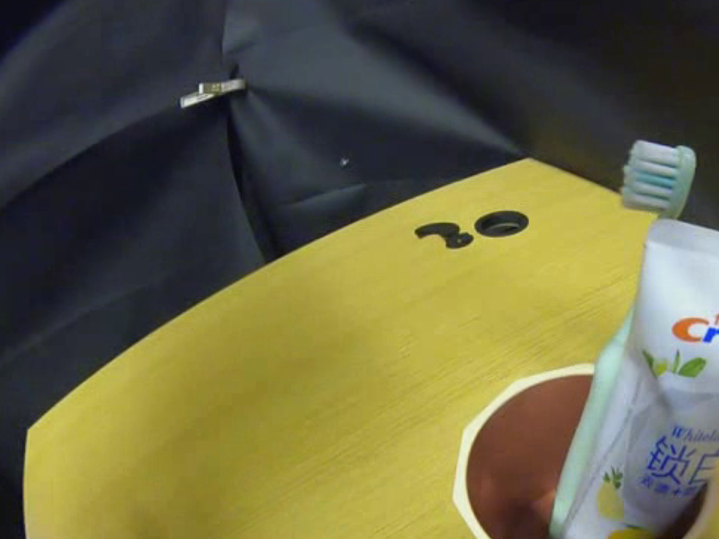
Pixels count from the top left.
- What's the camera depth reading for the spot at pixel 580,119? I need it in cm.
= 45.3
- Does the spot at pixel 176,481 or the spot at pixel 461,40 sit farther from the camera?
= spot at pixel 461,40
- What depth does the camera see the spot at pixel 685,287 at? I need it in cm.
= 8.1
